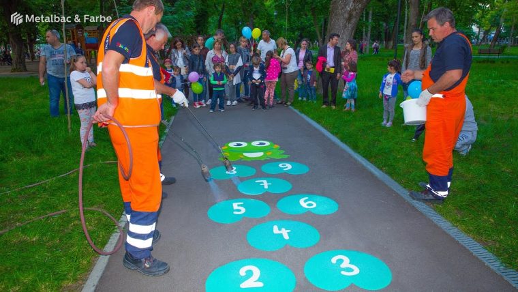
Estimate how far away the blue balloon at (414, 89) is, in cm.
520.7
